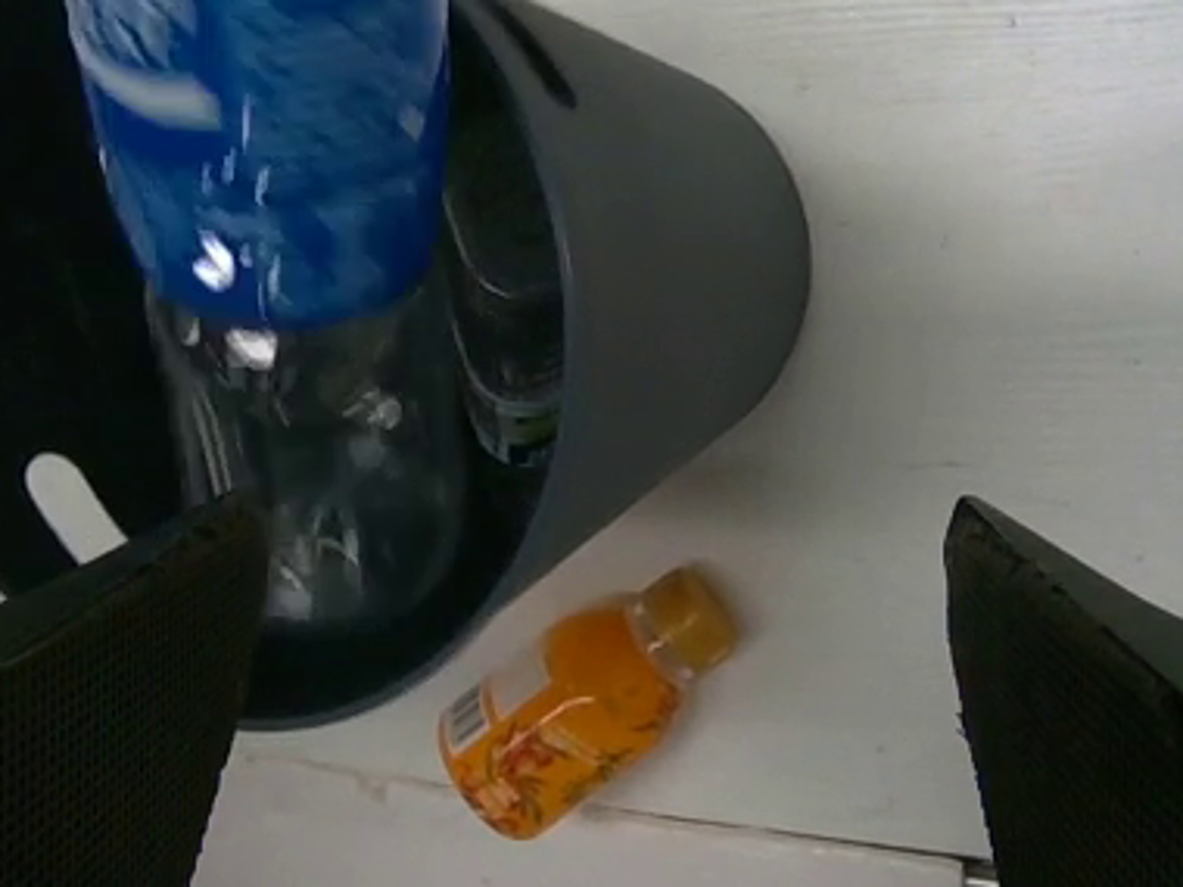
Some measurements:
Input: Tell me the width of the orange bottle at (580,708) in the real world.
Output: About 6.0 cm.
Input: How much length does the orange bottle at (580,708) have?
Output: About 12.2 cm.
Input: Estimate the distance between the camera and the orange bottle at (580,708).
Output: About 46.3 cm.
